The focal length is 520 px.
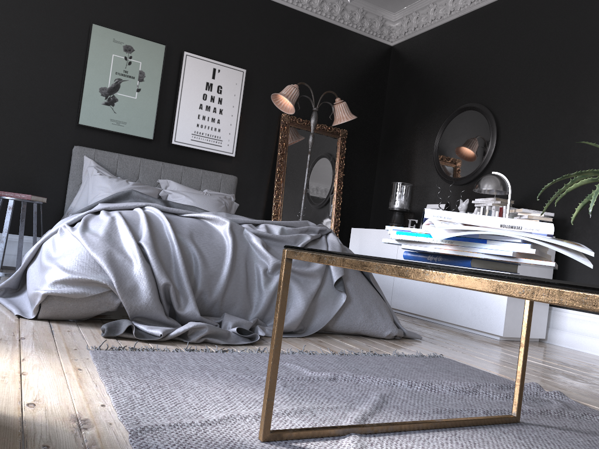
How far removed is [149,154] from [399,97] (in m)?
3.39

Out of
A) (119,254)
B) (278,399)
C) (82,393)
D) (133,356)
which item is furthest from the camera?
(119,254)

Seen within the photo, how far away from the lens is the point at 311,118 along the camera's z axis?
5.93 metres

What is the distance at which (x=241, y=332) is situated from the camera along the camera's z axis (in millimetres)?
2902

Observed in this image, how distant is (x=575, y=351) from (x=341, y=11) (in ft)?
16.2

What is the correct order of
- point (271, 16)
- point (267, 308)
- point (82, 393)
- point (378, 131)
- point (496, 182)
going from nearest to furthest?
1. point (82, 393)
2. point (267, 308)
3. point (496, 182)
4. point (271, 16)
5. point (378, 131)

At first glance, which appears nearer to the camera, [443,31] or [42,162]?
[42,162]

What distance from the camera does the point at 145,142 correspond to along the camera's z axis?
5706 millimetres

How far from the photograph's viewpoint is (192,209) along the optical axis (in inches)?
148

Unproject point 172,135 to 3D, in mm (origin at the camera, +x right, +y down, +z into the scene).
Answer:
(-1420, -1111, 5788)

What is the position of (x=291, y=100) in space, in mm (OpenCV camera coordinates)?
(-86, -1464, 5661)

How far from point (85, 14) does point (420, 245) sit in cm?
537

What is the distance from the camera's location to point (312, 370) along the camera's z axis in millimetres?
2359

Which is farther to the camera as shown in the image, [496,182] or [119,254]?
[496,182]

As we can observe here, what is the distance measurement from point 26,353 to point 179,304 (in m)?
0.92

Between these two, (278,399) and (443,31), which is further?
(443,31)

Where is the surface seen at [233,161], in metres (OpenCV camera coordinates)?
(-0.79, -0.88, 6.21)

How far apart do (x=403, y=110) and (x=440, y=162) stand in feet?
3.76

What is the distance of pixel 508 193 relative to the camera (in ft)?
15.6

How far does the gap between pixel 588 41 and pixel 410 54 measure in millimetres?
2569

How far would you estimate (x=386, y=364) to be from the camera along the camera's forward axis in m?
2.75

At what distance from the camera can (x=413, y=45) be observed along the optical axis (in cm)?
685

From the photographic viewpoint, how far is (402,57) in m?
7.03
